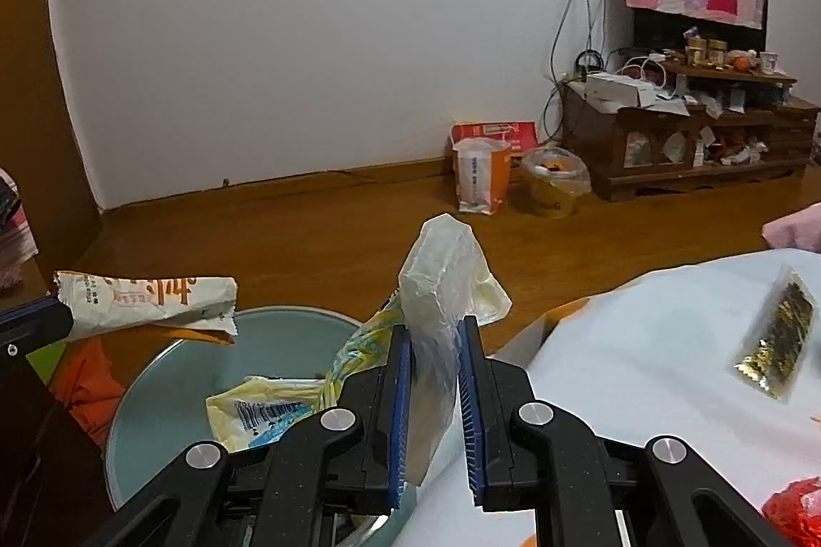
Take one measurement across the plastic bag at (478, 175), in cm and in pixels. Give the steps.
Actual span: about 20.9 cm
Opposite edges: (456, 175), (510, 175)
Span in pixels = 510 - 456 = 54 px
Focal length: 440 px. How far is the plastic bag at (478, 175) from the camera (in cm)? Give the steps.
Depth = focal length * actual span / span in pixels = 440 * 20.9 / 54 = 170.3 cm
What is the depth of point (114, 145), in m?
1.73
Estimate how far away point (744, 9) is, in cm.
159.6
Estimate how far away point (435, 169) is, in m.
2.01
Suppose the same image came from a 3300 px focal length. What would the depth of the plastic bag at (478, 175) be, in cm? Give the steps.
Depth = focal length * actual span / span in pixels = 3300 * 20.9 / 54 = 1277.2 cm
